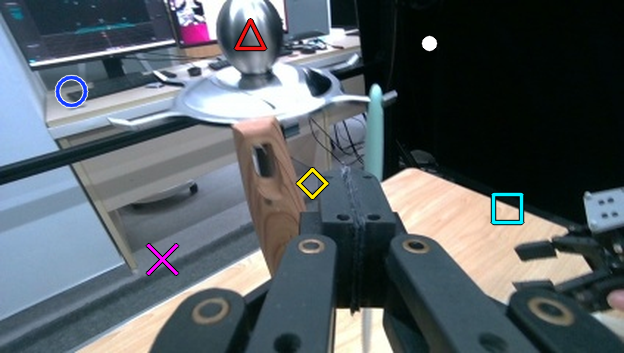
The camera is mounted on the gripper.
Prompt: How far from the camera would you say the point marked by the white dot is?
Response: Approx. 4.9 feet.

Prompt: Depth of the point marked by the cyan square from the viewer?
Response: Approx. 2.2 feet.

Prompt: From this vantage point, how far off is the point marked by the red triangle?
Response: Approx. 0.5 feet.

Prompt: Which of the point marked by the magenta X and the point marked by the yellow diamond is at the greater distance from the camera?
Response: The point marked by the yellow diamond.

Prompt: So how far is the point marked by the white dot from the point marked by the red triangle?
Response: Approx. 5.2 feet.

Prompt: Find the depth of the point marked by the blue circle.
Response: Approx. 4.6 feet.

